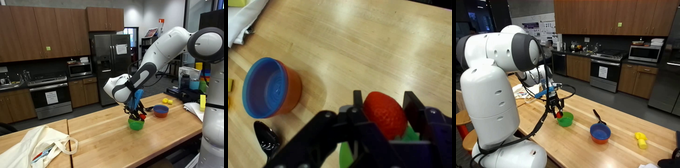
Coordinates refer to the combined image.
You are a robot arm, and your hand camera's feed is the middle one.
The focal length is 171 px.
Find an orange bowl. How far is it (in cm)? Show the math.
Location: (293, 91)
Edges: (283, 114), (291, 68)
Size in pixels = √((291 − 283)² + (114 − 68)²) = 47 px
True size ≈ 9.3 cm
Distance from the camera = focal length × true size / size in pixels = 171 × 9.3 / 47 = 33.8 cm
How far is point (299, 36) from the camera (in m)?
0.40
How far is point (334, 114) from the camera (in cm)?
12.0
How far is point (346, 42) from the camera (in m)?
0.33
